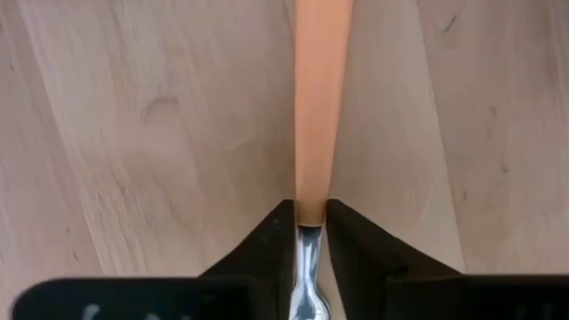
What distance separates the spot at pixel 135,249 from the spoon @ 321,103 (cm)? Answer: 9.0 cm
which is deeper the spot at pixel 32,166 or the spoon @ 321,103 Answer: the spot at pixel 32,166
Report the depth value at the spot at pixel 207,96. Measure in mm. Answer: 110 mm
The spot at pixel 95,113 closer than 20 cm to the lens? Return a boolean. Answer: true
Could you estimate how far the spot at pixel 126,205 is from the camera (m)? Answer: 0.115 m
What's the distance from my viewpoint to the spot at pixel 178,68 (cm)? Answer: 10.9 cm
